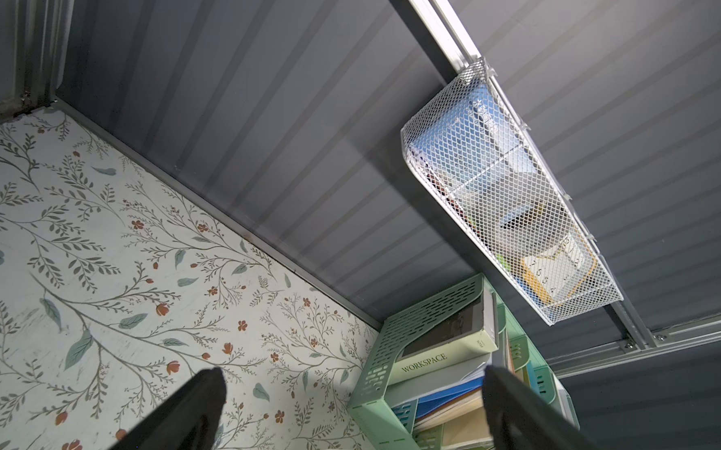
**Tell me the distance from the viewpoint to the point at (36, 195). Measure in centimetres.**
32.9

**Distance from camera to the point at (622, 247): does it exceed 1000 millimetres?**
no

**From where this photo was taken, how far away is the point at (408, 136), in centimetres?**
34.6

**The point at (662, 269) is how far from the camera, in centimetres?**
54.4

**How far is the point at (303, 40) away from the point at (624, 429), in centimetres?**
96.1

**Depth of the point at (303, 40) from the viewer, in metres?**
0.361

